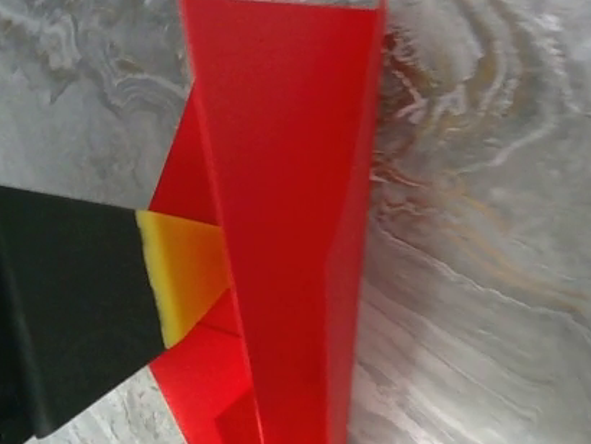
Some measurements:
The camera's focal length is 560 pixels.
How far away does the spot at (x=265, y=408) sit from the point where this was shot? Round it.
Estimated at 13cm.

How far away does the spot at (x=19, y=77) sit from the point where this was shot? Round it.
Estimated at 26cm.

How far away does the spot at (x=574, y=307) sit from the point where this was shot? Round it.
Estimated at 14cm.

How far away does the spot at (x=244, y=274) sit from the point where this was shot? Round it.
Estimated at 13cm.

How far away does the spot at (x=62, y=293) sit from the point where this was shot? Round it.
Estimated at 13cm.

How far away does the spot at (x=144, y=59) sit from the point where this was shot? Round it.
Estimated at 22cm.

